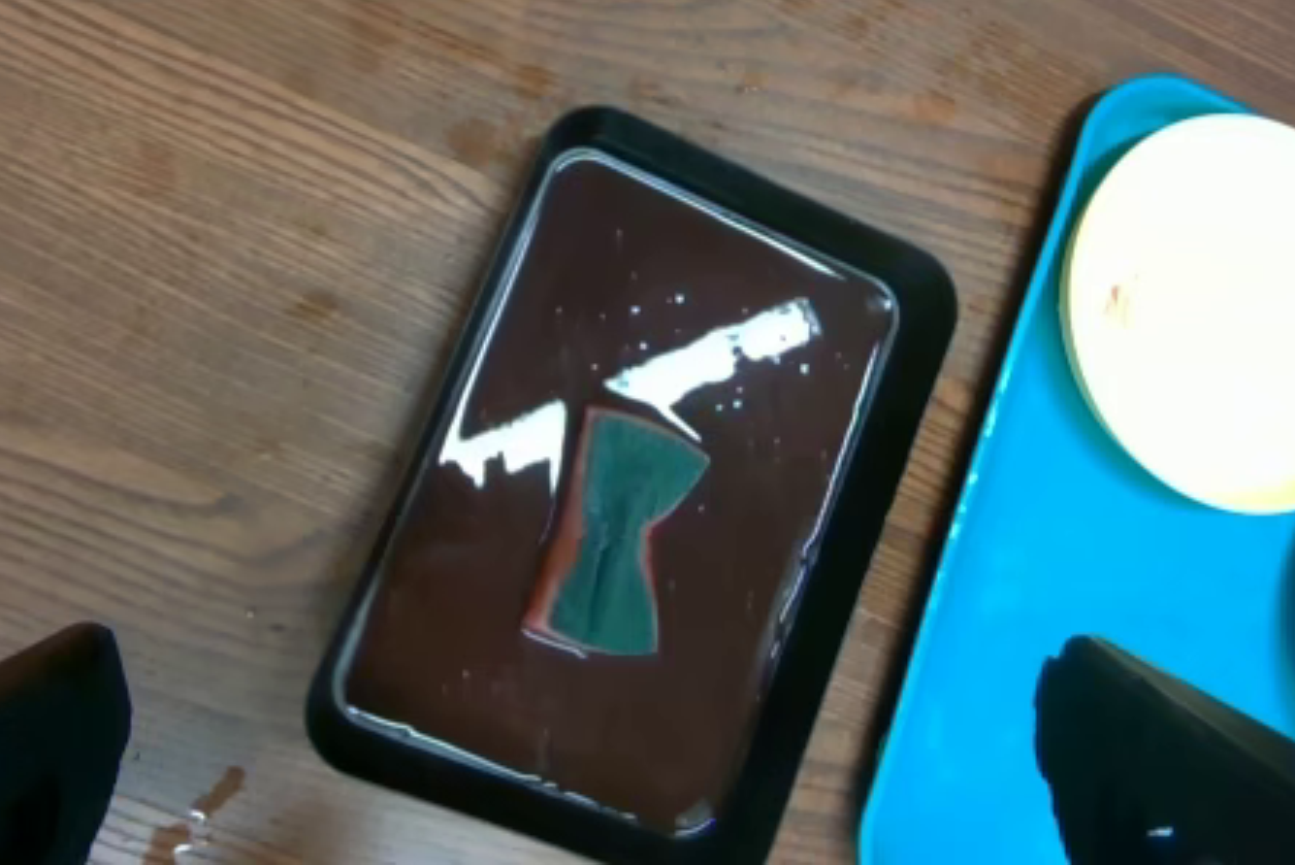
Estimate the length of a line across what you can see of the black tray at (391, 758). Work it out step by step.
Real size ≈ 19.2 cm
Opposite edges: (428, 419), (858, 591)
Size in the image = √((858 − 428)² + (591 − 419)²) = 463 px
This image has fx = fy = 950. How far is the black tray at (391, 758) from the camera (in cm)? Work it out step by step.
Distance = focal length × real size / size in the image = 950 × 19.2 / 463 = 39.4 cm
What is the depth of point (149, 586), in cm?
36.8
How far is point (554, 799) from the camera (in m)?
0.384
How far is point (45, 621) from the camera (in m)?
0.361
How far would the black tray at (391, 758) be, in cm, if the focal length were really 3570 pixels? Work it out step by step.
Distance = focal length × real size / size in the image = 3570 × 19.2 / 463 = 148.0 cm
